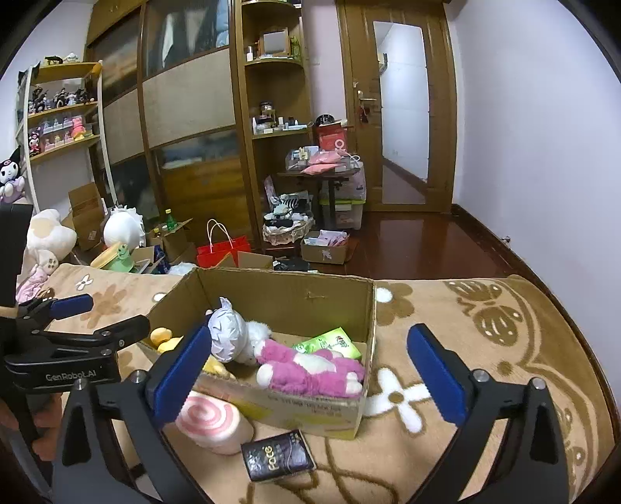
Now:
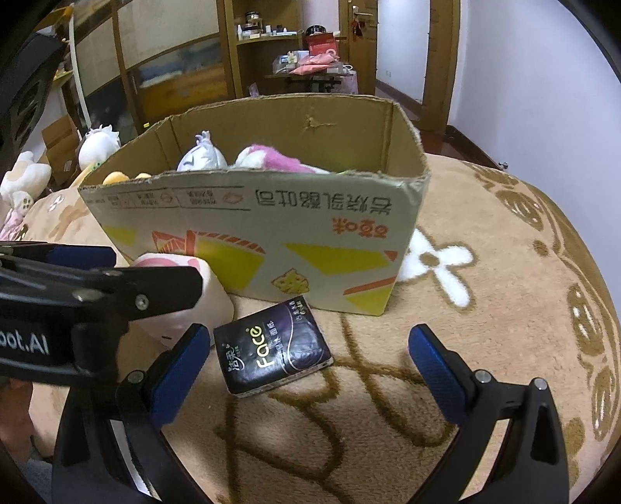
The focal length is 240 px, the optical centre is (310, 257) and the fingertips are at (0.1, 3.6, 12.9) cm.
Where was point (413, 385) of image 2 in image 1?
[368, 483]
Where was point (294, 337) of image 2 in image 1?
[291, 454]
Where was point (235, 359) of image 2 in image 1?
[255, 464]
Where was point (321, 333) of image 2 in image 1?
[308, 454]
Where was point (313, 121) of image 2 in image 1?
[311, 293]
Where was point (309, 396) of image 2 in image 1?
[299, 486]
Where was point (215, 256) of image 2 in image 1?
[242, 404]
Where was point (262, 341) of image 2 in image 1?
[272, 455]
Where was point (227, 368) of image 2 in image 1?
[250, 468]
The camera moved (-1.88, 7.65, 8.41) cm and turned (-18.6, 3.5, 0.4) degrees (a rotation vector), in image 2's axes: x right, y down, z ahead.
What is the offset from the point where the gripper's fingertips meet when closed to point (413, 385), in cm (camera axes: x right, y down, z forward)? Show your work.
In image 1: (368, 483)
Lens distortion: too large to triangulate
Depth ~ 12.3 cm
Right of the camera ~ 6.4 cm
Down from the camera ~ 7.9 cm
Offset = (right, down, depth) - fingertips = (6.4, 7.9, 12.3) - (0.1, 3.6, 12.9) = (6.3, 4.3, -0.6) cm
Is that point where the fingertips would close? no
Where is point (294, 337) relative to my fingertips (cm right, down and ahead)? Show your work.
In image 1: (291, 454)
Lens distortion: too large to triangulate
Depth ~ 13.2 cm
Right of the camera ~ -0.9 cm
Down from the camera ~ 4.6 cm
Offset = (right, down, depth) - fingertips = (-0.9, 4.6, 13.2) - (0.1, 3.6, 12.9) = (-1.0, 1.0, 0.3) cm
Is that point where the fingertips would close? yes
